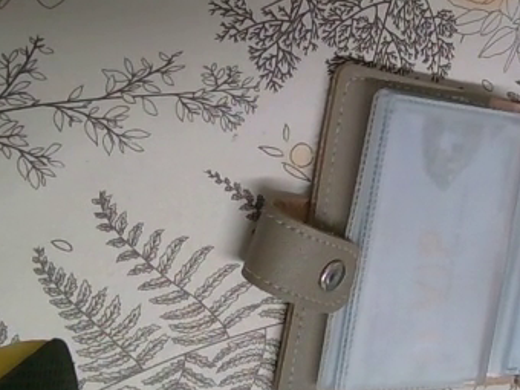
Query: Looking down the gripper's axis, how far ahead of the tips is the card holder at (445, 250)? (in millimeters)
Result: 90 mm
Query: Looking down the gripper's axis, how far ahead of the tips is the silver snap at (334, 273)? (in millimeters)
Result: 70 mm
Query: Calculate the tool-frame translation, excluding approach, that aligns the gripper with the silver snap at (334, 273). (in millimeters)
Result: right 1 mm, down 36 mm
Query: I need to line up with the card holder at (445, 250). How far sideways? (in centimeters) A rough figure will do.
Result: right 4 cm
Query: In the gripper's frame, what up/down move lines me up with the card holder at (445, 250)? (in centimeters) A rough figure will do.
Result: down 4 cm
